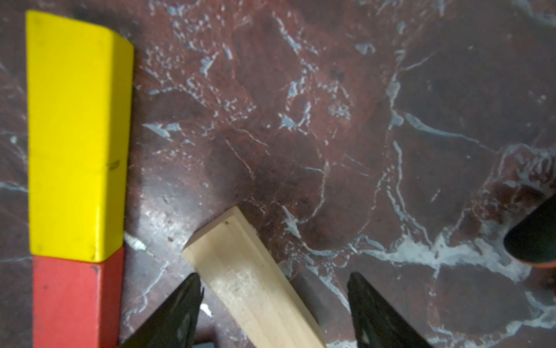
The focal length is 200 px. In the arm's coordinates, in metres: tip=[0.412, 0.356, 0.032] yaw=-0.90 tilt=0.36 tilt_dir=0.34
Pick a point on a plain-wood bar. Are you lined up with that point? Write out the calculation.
Plain-wood bar: pixel (252, 279)
Going straight down, the gripper lands at: (274, 281)
Gap right in the image ~ -0.010 m
Gap up in the image ~ 0.002 m
Image right, in the arm's axes = (cos(yaw), sin(yaw)) = (cos(-0.90), sin(-0.90)) = (0.622, -0.783)
Image up, in the arm's axes = (-sin(yaw), cos(yaw)) = (0.783, 0.622)
Move = gap right * image right + gap up * image up = -0.010 * (0.622, -0.783) + 0.002 * (0.783, 0.622) = (-0.005, 0.009) m
Target = tip + move = (0.412, 0.356) + (-0.005, 0.009) = (0.407, 0.365) m
Distance to move = sqrt((-0.005)**2 + 0.009**2) = 0.010 m
Lined up (within 0.02 m)? 0.010 < 0.02, so yes
